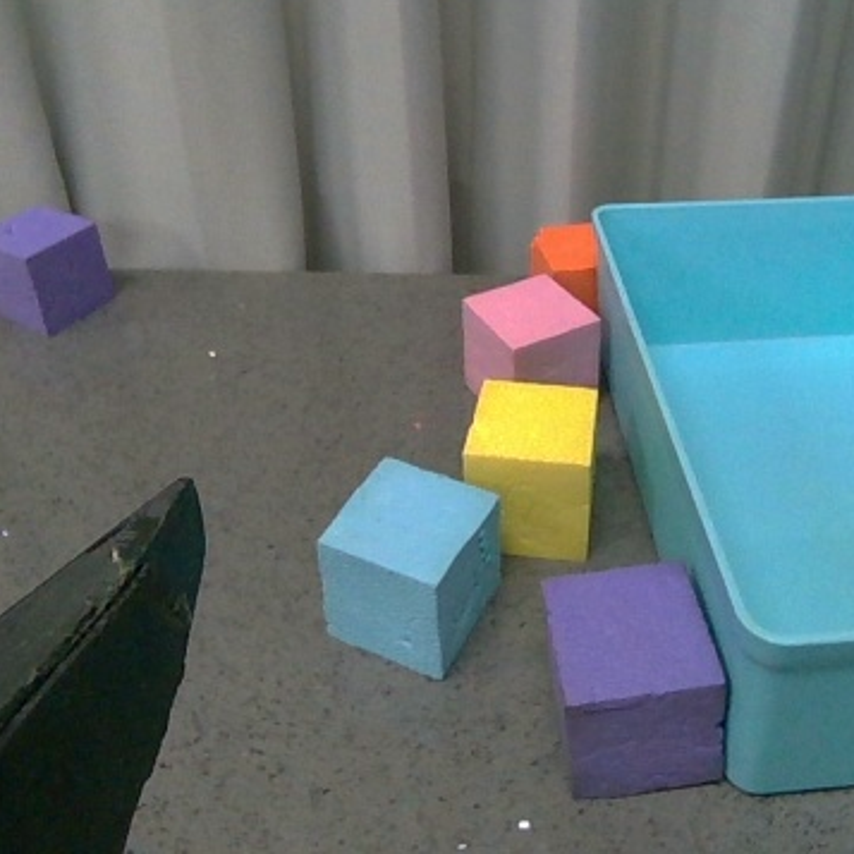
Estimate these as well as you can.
[request] Sorting the image centre and the light blue bin seen at (833, 369) by x ascending, which comes first, the centre or the object?
1. the centre 2. the object
[reply] 1
[request] If the image were rotated 180 degrees, which side would the light blue bin seen at (833, 369) be on, right or left?
1. left 2. right
[reply] 1
